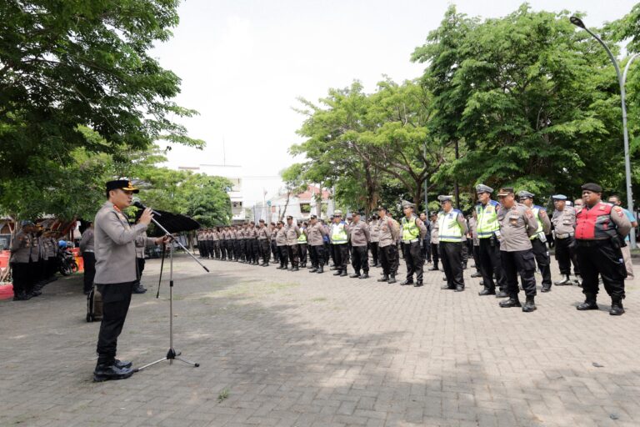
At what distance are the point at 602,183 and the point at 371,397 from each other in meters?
22.1

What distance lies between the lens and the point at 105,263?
4406mm

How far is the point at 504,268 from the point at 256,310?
4.39 meters

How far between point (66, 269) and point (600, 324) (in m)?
19.1

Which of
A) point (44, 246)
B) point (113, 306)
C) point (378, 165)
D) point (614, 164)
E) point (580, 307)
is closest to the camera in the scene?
point (113, 306)

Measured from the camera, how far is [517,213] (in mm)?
7273

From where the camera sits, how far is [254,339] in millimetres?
5871

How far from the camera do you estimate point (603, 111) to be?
18.0 m

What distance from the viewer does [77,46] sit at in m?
8.85

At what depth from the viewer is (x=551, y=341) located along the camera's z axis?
521 centimetres

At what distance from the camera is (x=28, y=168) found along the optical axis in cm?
888

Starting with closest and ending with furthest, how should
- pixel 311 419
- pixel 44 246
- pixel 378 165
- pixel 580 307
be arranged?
pixel 311 419 → pixel 580 307 → pixel 44 246 → pixel 378 165

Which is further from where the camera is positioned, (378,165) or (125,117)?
(378,165)

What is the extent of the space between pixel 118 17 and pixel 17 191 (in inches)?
149

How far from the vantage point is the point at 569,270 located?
32.5 ft

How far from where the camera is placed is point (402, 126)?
22875mm

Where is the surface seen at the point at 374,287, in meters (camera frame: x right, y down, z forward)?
(1.33, 1.80, 10.87)

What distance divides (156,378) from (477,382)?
307 cm

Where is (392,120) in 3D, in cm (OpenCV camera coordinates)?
(383, -493, 2367)

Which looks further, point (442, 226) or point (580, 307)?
point (442, 226)

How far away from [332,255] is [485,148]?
9.87 metres

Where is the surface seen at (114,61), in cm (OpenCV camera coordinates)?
(-406, -301, 882)

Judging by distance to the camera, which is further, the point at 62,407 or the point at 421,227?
the point at 421,227
